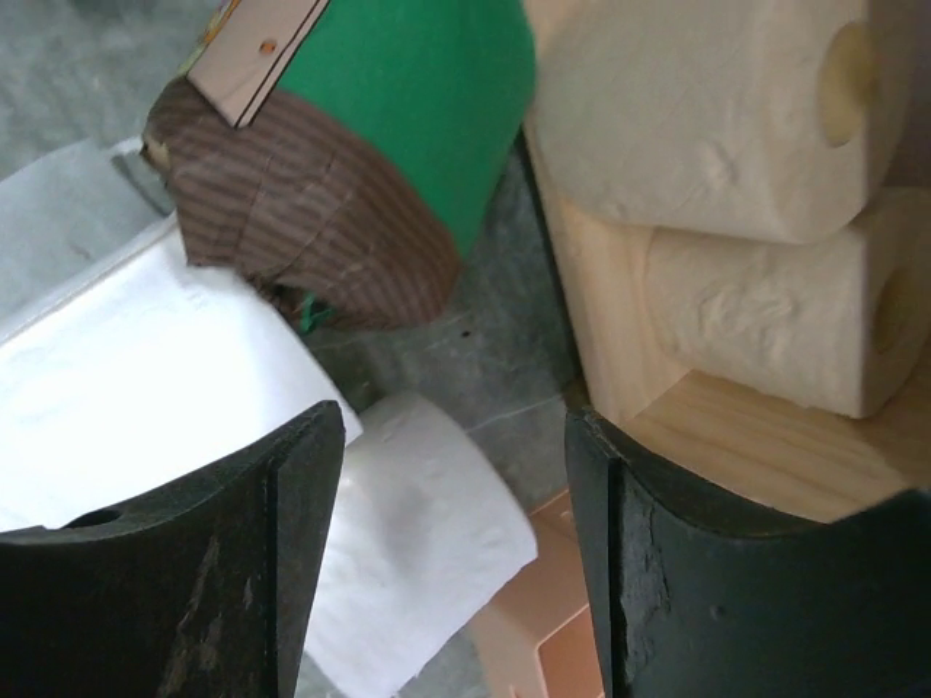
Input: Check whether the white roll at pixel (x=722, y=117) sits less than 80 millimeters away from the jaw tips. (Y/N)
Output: N.
